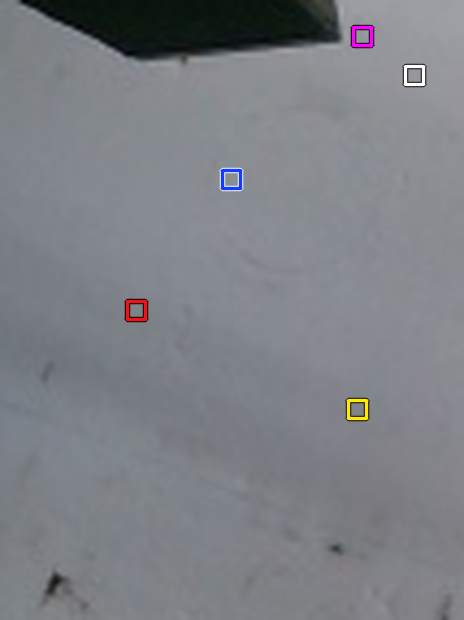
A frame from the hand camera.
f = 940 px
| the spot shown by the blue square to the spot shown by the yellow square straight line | 0.075m |
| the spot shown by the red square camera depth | 0.267m |
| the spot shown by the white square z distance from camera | 0.269m |
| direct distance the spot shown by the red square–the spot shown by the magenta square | 0.103m |
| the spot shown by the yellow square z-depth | 0.252m |
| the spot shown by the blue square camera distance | 0.271m |
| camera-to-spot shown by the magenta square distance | 0.274m |
